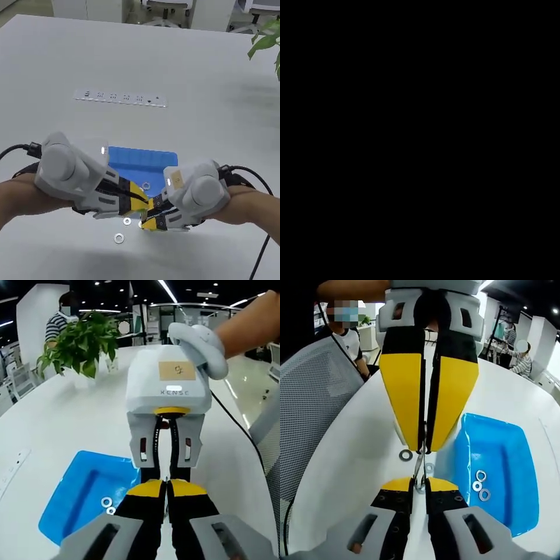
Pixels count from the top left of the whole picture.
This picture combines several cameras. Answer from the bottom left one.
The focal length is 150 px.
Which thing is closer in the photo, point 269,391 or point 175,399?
point 175,399

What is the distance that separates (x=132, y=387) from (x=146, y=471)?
0.098 meters

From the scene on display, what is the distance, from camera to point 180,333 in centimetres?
9.5

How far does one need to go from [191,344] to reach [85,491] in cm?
26.9

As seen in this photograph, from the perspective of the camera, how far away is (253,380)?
236.1 cm

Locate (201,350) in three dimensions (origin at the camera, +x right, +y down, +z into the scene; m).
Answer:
(0.043, -0.051, 0.092)

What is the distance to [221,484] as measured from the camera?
0.670 ft

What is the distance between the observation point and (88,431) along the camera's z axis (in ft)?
1.247

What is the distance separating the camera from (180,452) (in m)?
0.155

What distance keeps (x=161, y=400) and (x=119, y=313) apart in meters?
6.038

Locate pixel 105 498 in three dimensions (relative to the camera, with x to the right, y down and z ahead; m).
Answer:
(-0.064, 0.130, 0.218)

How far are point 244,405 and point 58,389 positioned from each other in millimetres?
2221

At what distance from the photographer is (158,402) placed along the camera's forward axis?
96 millimetres

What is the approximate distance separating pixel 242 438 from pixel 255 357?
17.367 feet

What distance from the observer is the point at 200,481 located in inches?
8.71

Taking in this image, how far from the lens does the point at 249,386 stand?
2184 millimetres

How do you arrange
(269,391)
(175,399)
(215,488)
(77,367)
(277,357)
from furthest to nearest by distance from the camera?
(269,391), (277,357), (77,367), (215,488), (175,399)

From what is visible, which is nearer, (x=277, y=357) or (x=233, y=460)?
(x=233, y=460)

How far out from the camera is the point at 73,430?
0.394 m

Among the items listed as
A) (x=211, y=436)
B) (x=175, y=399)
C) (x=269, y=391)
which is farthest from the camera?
(x=269, y=391)

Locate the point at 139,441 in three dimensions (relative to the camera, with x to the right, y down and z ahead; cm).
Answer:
(-0.1, 2.3, 16.1)

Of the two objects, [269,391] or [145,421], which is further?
[269,391]

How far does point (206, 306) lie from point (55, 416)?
6.398 meters
